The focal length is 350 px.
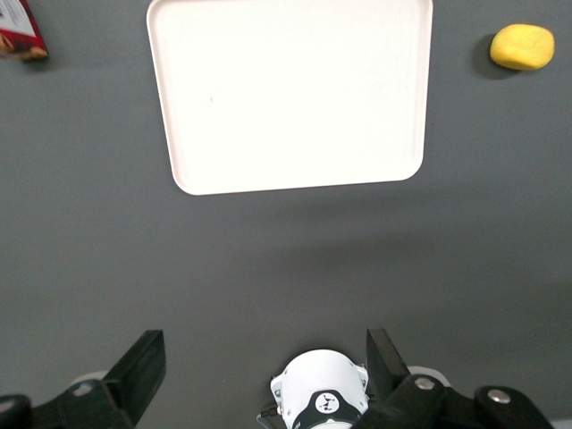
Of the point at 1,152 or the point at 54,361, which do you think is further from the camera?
the point at 54,361

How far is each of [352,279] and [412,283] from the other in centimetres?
10.7

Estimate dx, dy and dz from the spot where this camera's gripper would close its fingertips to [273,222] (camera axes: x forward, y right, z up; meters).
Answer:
(0.395, -0.013, 0.046)

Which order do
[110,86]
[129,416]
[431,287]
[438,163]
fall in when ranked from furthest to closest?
[431,287], [438,163], [110,86], [129,416]

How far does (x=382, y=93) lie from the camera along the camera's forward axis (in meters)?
0.50

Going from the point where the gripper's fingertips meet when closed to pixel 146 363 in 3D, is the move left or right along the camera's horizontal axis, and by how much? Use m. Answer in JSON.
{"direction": "left", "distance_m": 0.042}

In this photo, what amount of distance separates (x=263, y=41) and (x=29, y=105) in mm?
338

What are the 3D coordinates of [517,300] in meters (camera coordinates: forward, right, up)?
(0.628, 0.417, -0.149)

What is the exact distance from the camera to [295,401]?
1.924ft

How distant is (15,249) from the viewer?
548mm

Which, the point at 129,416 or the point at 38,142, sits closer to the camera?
the point at 129,416

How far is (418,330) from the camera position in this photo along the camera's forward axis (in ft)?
2.09

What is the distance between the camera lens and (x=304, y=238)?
57.0 cm

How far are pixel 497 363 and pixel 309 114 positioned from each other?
1.956ft

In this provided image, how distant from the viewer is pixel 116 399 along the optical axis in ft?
0.36

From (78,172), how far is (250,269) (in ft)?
0.99

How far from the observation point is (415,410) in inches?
3.50

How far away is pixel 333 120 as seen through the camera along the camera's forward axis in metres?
0.51

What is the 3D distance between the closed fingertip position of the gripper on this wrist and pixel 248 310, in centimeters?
46.1

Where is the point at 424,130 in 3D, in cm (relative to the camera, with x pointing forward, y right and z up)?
(52.1, 20.4, 13.4)

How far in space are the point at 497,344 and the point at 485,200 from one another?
0.29 meters

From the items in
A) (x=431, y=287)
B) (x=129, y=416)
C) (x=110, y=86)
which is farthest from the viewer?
(x=431, y=287)

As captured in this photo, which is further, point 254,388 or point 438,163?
point 254,388

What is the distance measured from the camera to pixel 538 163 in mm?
548

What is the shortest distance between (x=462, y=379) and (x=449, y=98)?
0.53 metres

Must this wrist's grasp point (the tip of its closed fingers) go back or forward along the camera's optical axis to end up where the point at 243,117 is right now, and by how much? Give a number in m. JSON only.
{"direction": "forward", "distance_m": 0.342}

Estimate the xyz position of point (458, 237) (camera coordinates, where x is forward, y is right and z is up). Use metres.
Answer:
(0.581, 0.285, -0.030)
